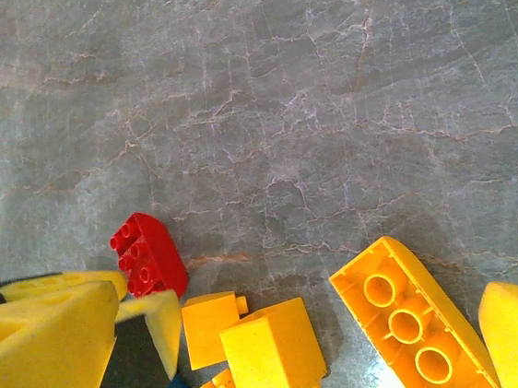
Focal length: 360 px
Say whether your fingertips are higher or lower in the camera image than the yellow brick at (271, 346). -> Higher
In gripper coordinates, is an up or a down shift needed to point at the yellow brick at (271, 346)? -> Down
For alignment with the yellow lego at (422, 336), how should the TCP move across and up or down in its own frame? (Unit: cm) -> 4.8 cm right, 5.0 cm down
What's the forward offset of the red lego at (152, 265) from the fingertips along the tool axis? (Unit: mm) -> 104 mm
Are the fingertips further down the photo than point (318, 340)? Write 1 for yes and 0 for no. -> 0
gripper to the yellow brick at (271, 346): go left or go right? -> Left
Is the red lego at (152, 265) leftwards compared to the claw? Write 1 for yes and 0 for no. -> 1
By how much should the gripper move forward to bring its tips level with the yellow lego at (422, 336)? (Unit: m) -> 0.028 m
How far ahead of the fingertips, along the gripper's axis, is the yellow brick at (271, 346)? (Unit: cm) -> 3.9 cm
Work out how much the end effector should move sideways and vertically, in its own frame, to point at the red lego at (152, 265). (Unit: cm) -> 9.1 cm left, 8.2 cm down
